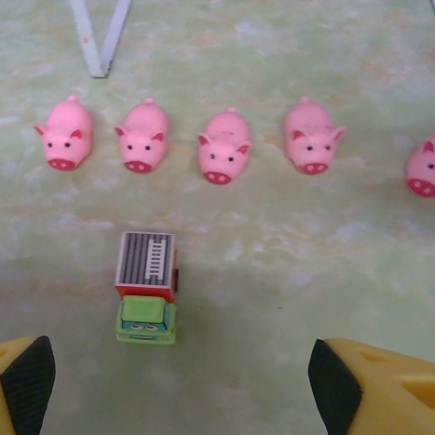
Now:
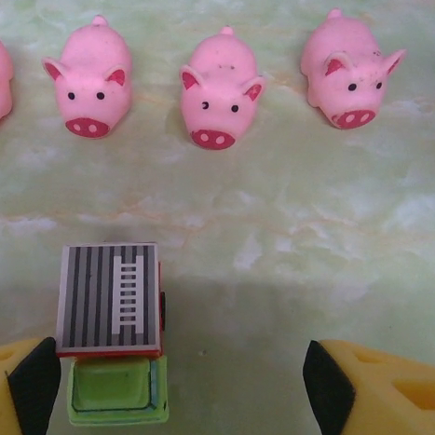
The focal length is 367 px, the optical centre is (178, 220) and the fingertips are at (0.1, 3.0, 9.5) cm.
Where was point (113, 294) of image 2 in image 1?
[147, 258]
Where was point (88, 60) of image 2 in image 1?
[142, 125]
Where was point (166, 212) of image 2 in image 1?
[184, 222]
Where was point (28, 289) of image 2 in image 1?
[95, 263]
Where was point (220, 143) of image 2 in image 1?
[222, 180]
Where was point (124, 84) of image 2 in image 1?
[162, 141]
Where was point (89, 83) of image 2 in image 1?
[141, 140]
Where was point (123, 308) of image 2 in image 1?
[152, 266]
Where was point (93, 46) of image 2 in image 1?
[145, 117]
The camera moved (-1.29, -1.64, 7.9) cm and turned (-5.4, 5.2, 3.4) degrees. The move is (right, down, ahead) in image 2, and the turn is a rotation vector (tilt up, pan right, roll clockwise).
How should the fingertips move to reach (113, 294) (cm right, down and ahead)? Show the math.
Match in image 1: (147, 258)
Lens distortion: small
Without the rotation = (147, 258) rotated by (5.4, -5.2, -3.4) degrees = (115, 226)
Shift in y = 226 - 294 = -68 px
Pixels from centre = 226 - 220 = 6 px
Depth = (focal length * move down - pixels from centre * move ahead) / shift = (367 * (-1.64) - 6 * 7.9) / (-68) = (-601.88 - 47.4) / (-68) = -649.28 / (-68) = 9.5 cm
Right of the camera = (x - centre x) * depth / focal length = (113 - 178) * 9.5 / 367 = -1.7 cm
Down from the camera = (y - centre y) * depth / focal length = (294 - 220) * 9.5 / 367 = 1.9 cm
From the fingertips = (right, down, depth) - fingertips = (-1.7, 1.9, 9.5) - (0.1, 3.0, 9.5) = (-1.8, -1.1, 0.0) cm
Between the fingers? yes
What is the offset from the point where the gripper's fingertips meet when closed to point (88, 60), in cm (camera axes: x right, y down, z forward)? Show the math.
Match in image 1: (142, 125)
Lens distortion: small
Without the rotation = (142, 125) rotated by (5.4, -5.2, -3.4) degrees = (99, 89)
Shift in y = 89 - 60 = 29 px
Pixels from centre = 89 - 220 = -131 px
Depth = (focal length * move down - pixels from centre * move ahead) / shift = (367 * (-1.64) - (-131) * 7.9) / 29 = (-601.88 - (-1034.9)) / 29 = 433.02 / 29 = 14.9 cm
Right of the camera = (x - centre x) * depth / focal length = (88 - 178) * 14.9 / 367 = -3.7 cm
Down from the camera = (y - centre y) * depth / focal length = (60 - 220) * 14.9 / 367 = -6.5 cm
From the fingertips = (right, down, depth) - fingertips = (-3.7, -6.5, 14.9) - (0.1, 3.0, 9.5) = (-3.8, -9.5, 5.4) cm
Between the fingers? no
